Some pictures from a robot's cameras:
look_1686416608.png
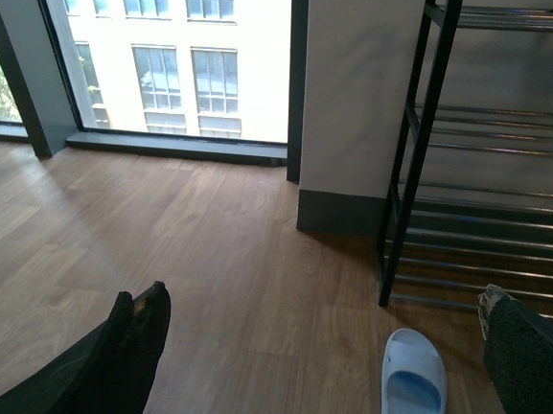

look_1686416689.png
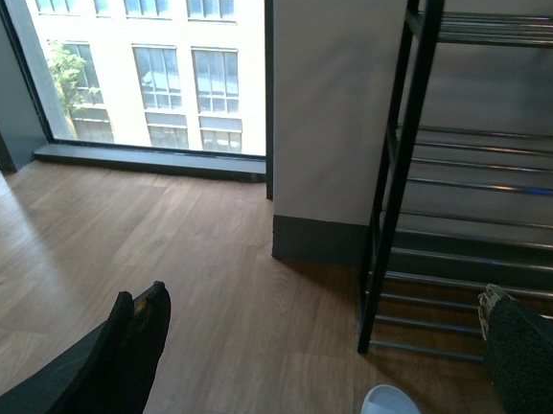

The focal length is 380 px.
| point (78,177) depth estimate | 122.7 cm |
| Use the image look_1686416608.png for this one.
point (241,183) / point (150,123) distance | 58.5 cm |
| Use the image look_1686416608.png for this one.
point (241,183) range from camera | 116.7 cm |
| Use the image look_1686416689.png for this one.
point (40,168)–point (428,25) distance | 130.9 cm |
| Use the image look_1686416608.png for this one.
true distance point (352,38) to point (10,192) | 104.8 cm |
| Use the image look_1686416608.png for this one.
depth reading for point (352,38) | 66.9 cm |
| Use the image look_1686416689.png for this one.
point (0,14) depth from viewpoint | 114.2 cm |
